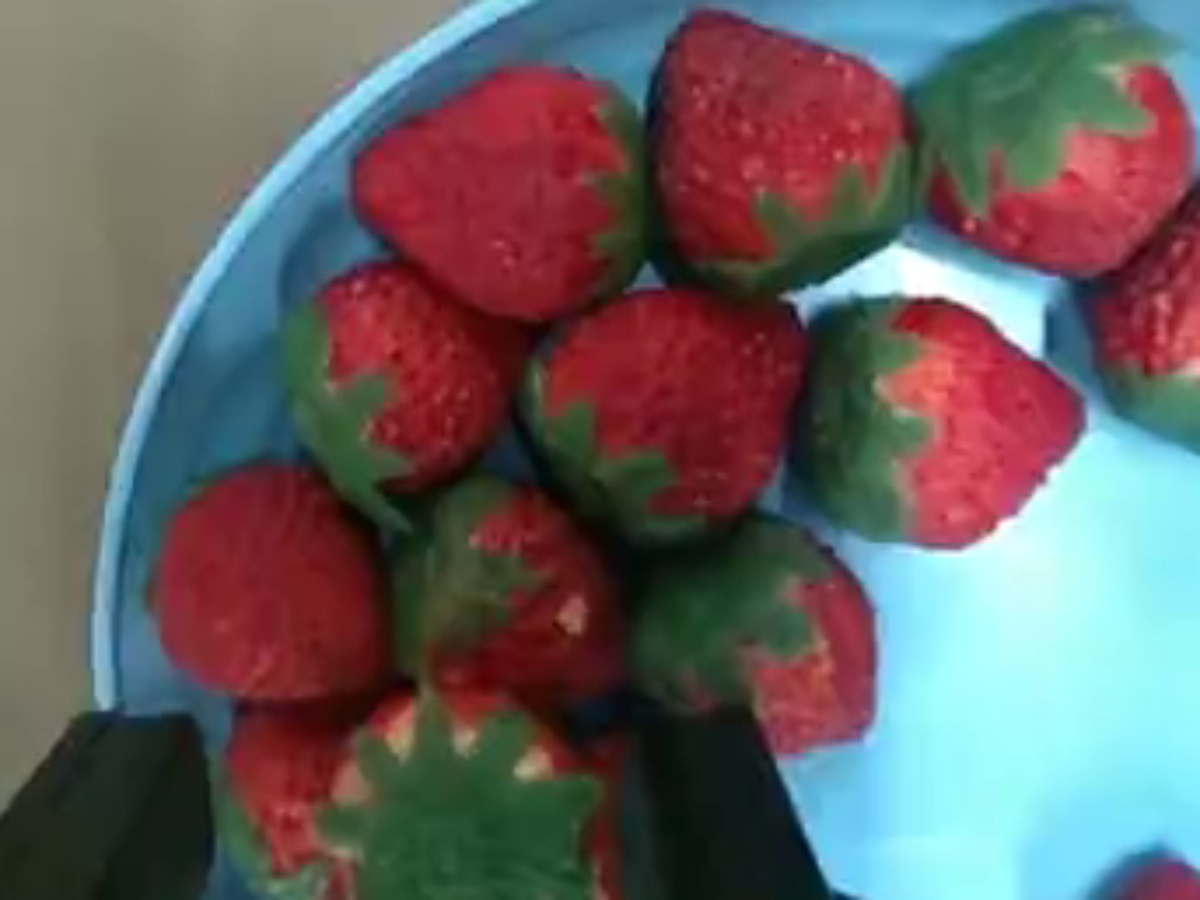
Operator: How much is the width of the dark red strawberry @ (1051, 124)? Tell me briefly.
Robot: 1.1 inches wide.
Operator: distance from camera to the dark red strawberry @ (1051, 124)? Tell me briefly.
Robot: Maybe 5.9 inches.
